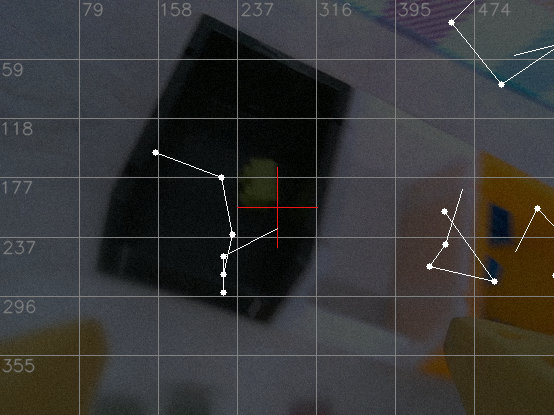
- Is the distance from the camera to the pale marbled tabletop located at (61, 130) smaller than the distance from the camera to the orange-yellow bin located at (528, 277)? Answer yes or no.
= Yes
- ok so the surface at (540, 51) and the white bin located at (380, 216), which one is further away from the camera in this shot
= surface at (540, 51)
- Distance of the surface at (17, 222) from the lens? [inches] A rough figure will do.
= 9
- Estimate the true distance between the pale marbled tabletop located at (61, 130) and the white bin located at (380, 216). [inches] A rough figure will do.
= 11
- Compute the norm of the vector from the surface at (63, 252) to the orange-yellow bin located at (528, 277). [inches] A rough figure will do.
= 16
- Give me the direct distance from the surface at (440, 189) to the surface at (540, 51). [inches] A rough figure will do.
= 11
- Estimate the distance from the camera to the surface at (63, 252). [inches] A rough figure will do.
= 9
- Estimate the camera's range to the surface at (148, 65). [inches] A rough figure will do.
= 12
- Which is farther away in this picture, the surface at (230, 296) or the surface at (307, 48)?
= surface at (307, 48)
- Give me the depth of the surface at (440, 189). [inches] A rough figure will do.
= 12
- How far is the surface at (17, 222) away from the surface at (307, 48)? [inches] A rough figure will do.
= 12
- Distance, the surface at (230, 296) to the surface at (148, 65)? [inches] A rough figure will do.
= 8
